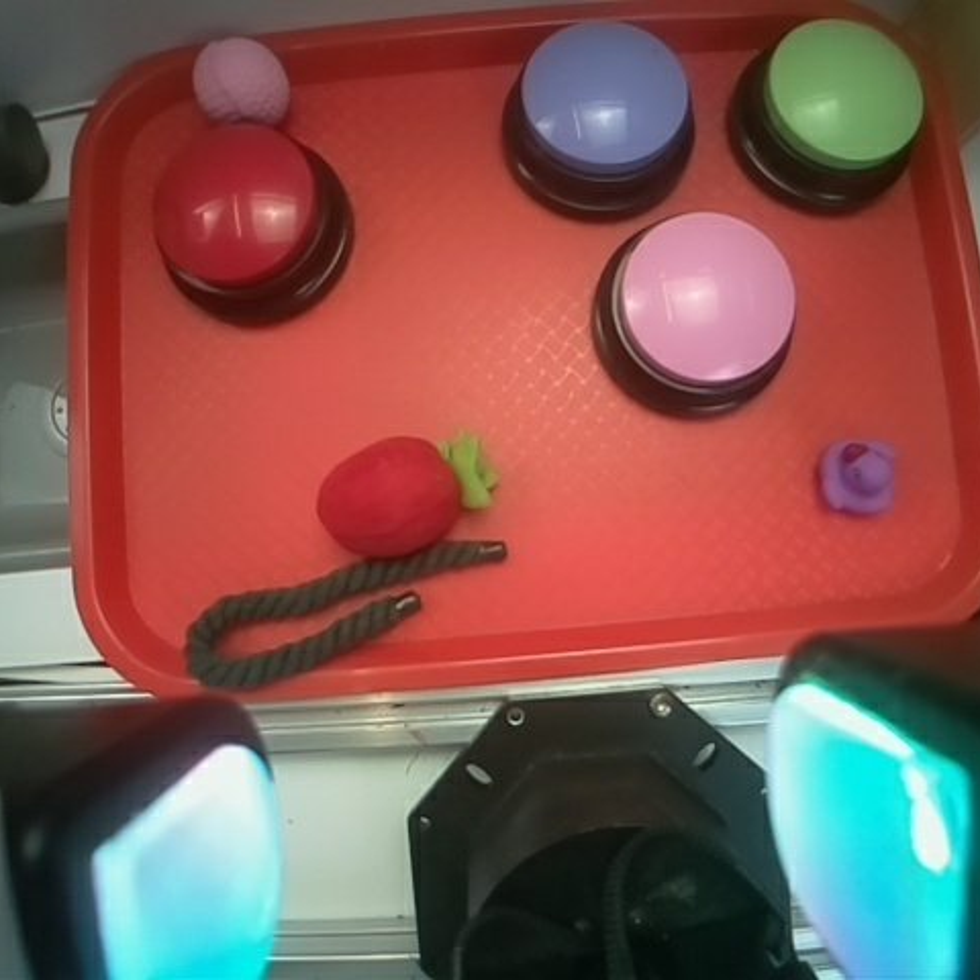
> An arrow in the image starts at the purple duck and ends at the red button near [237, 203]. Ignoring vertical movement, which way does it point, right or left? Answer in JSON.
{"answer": "left"}
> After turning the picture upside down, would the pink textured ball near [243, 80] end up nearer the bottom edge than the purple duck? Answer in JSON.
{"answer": "yes"}
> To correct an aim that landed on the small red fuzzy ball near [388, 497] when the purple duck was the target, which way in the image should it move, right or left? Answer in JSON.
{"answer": "right"}
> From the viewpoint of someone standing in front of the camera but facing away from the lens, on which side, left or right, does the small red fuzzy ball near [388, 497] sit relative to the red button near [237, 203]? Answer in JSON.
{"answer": "right"}
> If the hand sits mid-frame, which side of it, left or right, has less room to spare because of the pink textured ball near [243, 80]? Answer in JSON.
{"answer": "left"}
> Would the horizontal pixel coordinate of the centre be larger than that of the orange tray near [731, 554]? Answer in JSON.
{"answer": "no"}
